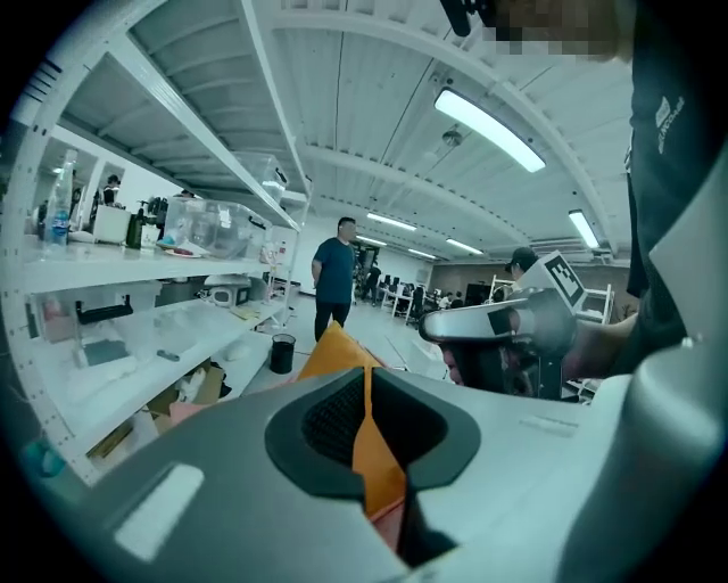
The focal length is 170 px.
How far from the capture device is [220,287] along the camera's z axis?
1.079 meters

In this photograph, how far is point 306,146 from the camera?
2.016m

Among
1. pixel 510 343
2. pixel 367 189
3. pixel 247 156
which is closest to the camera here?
pixel 510 343

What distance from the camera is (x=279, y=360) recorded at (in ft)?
4.684

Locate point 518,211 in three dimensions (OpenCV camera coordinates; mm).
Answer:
(2735, -1359, 2343)

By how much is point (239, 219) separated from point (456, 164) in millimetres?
2549

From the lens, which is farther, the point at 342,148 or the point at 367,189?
the point at 367,189

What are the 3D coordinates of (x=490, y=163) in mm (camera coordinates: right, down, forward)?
(1580, -1565, 1609)

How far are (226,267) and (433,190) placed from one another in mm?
2895

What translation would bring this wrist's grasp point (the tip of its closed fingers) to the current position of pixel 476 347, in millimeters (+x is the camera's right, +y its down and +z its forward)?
(91, 2, 24)

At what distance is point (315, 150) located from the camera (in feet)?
6.731

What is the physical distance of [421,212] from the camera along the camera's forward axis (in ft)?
12.040

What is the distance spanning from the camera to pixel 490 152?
143.1 centimetres

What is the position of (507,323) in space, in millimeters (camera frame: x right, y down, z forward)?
(116, 31, 116)

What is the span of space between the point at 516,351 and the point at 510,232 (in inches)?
165.65

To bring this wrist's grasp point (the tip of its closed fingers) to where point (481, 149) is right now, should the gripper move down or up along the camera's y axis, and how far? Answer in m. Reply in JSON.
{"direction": "up", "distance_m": 1.658}

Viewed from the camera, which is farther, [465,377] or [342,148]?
[342,148]

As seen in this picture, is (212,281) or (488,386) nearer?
(488,386)

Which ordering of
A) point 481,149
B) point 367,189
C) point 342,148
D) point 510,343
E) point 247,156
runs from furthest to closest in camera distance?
point 367,189 > point 342,148 > point 481,149 > point 247,156 > point 510,343

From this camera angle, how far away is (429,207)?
3363 mm

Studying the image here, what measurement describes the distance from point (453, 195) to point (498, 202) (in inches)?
32.72

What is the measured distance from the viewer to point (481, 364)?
131mm

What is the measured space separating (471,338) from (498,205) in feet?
11.637

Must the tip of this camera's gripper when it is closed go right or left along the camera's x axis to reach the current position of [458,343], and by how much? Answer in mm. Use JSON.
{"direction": "right", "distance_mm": 73}

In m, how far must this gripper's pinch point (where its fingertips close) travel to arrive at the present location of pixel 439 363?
1.893

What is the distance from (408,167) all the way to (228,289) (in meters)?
2.773

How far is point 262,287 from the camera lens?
153.7 centimetres
